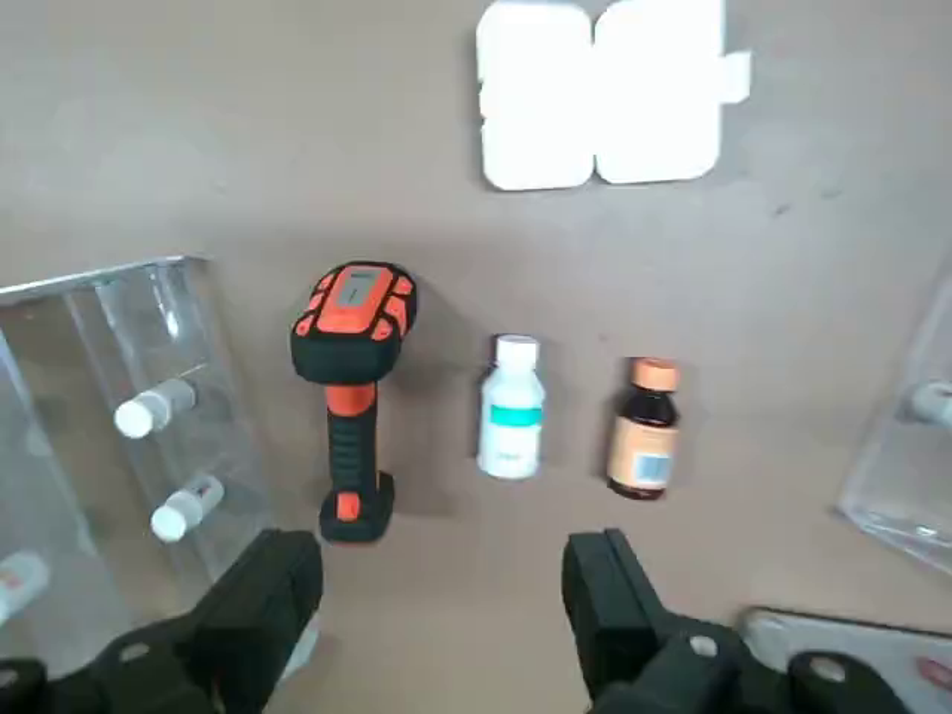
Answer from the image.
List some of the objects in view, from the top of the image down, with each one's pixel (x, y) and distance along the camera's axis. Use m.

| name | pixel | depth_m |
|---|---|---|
| orange black barcode scanner | [354, 325] | 0.352 |
| white bottle | [513, 396] | 0.406 |
| white bottle | [150, 411] | 0.412 |
| brown bottle | [644, 439] | 0.408 |
| clear plastic bin | [899, 488] | 0.448 |
| clear plastic bin | [79, 494] | 0.496 |
| white bottle | [194, 502] | 0.448 |

